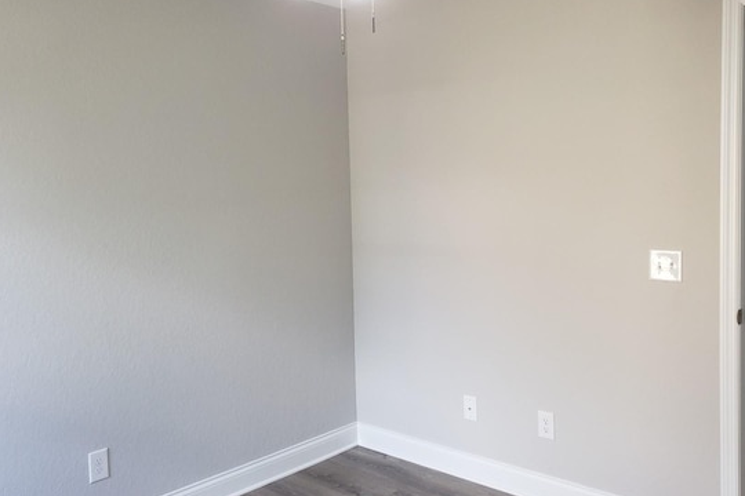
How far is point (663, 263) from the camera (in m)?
2.555
